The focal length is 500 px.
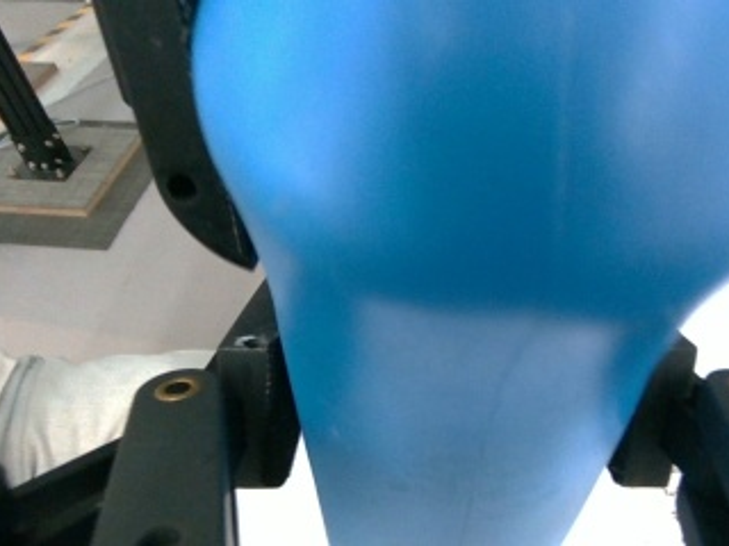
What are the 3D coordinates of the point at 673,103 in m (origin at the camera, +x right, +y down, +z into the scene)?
(0.024, -0.013, 0.037)

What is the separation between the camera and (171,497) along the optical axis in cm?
5.2

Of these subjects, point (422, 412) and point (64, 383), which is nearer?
point (422, 412)

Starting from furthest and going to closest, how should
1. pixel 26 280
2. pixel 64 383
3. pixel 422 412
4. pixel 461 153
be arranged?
1. pixel 26 280
2. pixel 64 383
3. pixel 422 412
4. pixel 461 153

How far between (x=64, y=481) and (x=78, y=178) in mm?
1690

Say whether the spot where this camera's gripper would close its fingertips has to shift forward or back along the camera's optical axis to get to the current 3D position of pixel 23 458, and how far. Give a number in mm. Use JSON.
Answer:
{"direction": "forward", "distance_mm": 272}

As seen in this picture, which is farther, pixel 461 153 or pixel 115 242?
pixel 115 242

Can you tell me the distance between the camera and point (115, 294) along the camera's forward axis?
122.6cm

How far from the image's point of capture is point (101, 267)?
4.218 feet

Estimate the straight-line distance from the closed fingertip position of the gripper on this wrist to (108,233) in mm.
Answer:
1451

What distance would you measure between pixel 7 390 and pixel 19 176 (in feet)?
4.546

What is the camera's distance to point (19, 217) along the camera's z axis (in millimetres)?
1427

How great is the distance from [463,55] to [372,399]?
40 mm

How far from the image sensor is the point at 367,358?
55 mm

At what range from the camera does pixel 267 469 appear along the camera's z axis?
78 millimetres

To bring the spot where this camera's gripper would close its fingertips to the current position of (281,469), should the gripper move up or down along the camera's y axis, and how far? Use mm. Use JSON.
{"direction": "down", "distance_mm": 23}

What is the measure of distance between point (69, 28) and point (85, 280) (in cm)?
174.5

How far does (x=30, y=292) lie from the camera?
1237 mm

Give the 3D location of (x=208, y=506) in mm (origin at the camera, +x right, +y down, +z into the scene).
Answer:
(-16, 24, 51)

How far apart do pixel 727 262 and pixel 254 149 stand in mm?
44

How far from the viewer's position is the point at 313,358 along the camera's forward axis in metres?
0.061

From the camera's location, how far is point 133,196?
1479 millimetres

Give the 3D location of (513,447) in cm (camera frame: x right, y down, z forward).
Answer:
(1.9, 2.2, 6.3)

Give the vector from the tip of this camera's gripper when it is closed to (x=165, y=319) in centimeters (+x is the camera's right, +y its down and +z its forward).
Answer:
(-47.6, 10.0, 105.7)

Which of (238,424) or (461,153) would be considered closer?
(461,153)

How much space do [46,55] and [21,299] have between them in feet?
4.782

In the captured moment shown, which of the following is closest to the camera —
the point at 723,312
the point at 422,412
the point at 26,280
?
the point at 422,412
